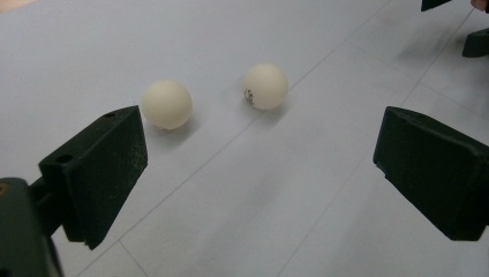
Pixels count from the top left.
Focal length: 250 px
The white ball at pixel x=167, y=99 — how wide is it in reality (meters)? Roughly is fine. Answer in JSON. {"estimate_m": 0.04}
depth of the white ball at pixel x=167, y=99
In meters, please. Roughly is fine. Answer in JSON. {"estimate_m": 0.19}
